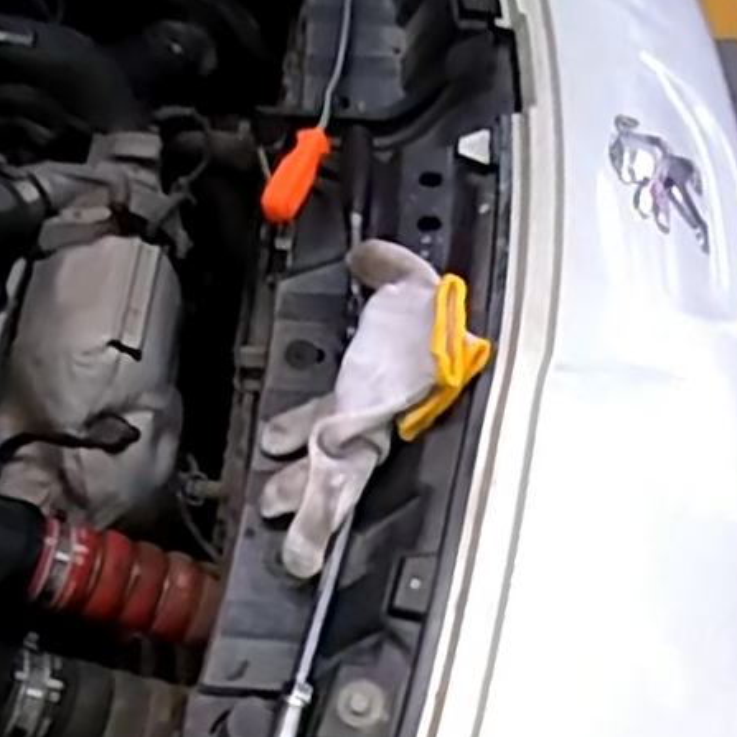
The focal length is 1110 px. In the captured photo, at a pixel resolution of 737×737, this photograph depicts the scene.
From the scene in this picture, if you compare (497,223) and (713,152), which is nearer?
(497,223)

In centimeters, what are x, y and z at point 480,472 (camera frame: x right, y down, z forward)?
(6.1, 5.7, 60.9)

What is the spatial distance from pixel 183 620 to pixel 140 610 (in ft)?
0.103

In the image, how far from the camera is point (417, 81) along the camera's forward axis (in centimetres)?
86.4

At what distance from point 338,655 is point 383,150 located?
412 mm

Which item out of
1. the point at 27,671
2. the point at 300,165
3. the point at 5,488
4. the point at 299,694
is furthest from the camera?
the point at 5,488

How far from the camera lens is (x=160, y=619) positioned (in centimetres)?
75.5

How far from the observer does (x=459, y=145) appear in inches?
29.67

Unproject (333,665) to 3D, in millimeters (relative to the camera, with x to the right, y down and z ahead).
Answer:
(-19, 164, 607)

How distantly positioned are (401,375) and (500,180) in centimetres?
17.2

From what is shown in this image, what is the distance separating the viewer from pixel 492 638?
0.576m

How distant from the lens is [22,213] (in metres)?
0.863

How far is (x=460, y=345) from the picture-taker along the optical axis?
2.060 feet

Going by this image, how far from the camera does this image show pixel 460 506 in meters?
0.605

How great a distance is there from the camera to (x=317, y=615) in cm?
63.0

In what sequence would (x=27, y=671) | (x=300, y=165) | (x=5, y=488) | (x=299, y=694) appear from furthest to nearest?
(x=5, y=488)
(x=300, y=165)
(x=27, y=671)
(x=299, y=694)

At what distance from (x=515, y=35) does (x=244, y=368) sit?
0.310m

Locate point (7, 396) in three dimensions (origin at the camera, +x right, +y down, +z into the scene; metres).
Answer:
(-0.279, 0.022, 0.855)

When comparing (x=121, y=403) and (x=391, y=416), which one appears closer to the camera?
(x=391, y=416)

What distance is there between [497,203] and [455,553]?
24.2 centimetres

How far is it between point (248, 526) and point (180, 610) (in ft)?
0.406

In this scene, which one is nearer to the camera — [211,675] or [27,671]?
[211,675]

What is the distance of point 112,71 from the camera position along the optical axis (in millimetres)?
989
